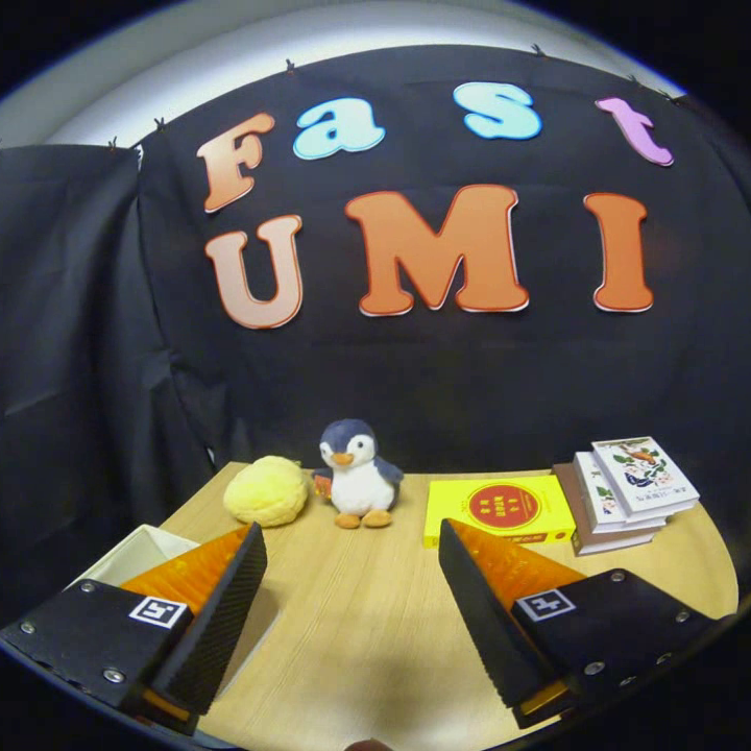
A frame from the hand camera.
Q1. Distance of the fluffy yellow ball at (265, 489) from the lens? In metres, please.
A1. approx. 0.601m

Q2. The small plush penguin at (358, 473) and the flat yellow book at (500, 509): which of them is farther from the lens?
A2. the small plush penguin

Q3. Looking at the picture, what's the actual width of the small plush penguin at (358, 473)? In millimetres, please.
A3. approx. 125mm

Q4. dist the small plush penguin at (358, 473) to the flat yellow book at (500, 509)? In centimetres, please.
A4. approx. 26.6cm

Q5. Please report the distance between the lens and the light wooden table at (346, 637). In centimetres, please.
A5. approx. 34.7cm

